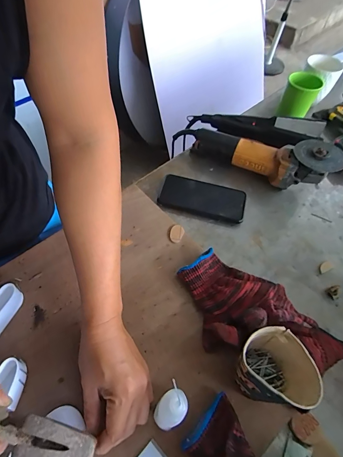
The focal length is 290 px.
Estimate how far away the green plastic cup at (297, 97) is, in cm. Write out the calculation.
Endpoints: (309, 71), (293, 117)
Actual size ≈ 11.5 cm
Size in the image = √((309 - 293)² + (117 - 71)²) = 49 px
Depth = focal length × actual size / size in the image = 290 × 11.5 / 49 = 68.1 cm
